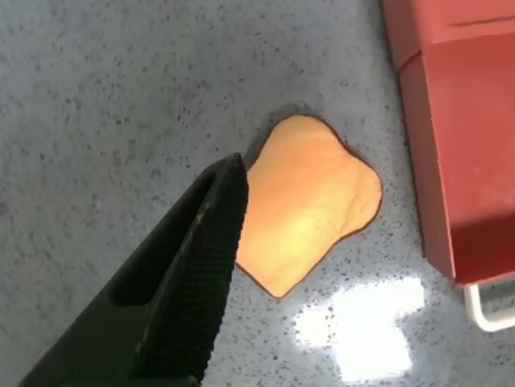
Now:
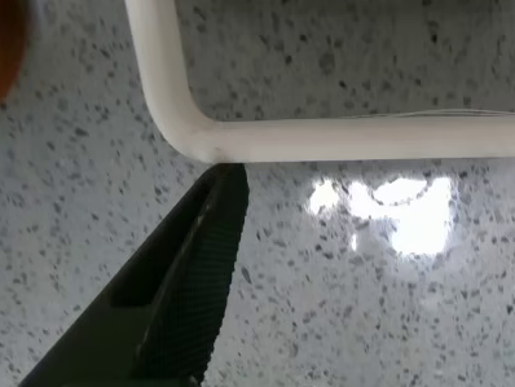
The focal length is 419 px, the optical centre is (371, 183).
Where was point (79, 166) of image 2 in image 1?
[389, 250]
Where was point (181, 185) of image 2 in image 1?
[434, 251]
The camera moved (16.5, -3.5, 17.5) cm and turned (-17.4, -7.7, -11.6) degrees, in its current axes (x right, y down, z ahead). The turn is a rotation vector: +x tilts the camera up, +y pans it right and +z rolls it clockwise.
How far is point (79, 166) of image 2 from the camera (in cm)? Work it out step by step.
Match in image 1: (389, 250)
Lens distortion: small
Without the rotation = (389, 250) rotated by (17.4, 7.7, 11.6) degrees = (445, 131)
Disparity in x = 445 - 79 = 366 px
Pixels from centre = 445 - 371 = 74 px
Depth = (focal length * move right - pixels from centre * move ahead) / disparity = (419 * 16.5 - 74 * 17.5) / 366 = (6913.5 - 1295) / 366 = 5618.5 / 366 = 15.4 cm
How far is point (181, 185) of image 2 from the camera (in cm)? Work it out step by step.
Match in image 1: (434, 251)
Lens distortion: small
Without the rotation = (434, 251) rotated by (17.4, 7.7, 11.6) degrees = (490, 141)
Disparity in x = 490 - 181 = 309 px
Pixels from centre = 490 - 371 = 119 px
Depth = (focal length * move right - pixels from centre * move ahead) / disparity = (419 * 16.5 - 119 * 17.5) / 309 = (6913.5 - 2082.5) / 309 = 4831 / 309 = 15.6 cm
